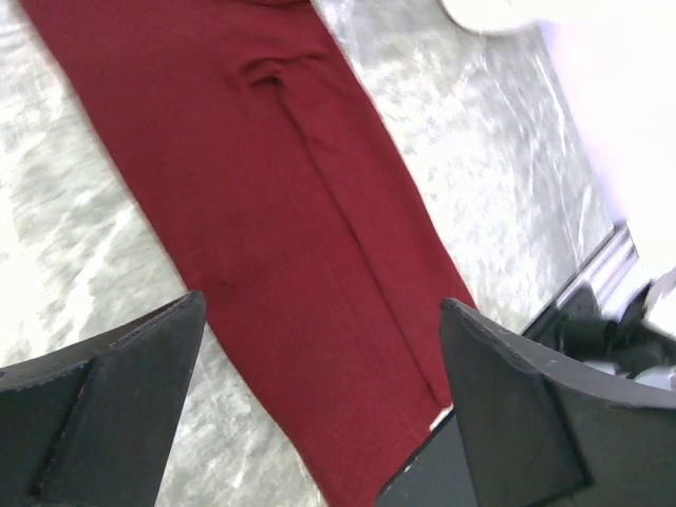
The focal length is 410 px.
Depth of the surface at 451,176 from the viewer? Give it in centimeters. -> 47.6 cm.
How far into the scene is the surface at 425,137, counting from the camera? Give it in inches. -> 18.1 in.
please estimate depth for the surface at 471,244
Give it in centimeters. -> 47.8 cm.
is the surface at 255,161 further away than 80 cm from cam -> No.
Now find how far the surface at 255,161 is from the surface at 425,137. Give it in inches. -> 8.4 in.
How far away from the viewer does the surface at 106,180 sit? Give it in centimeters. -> 28.3 cm.
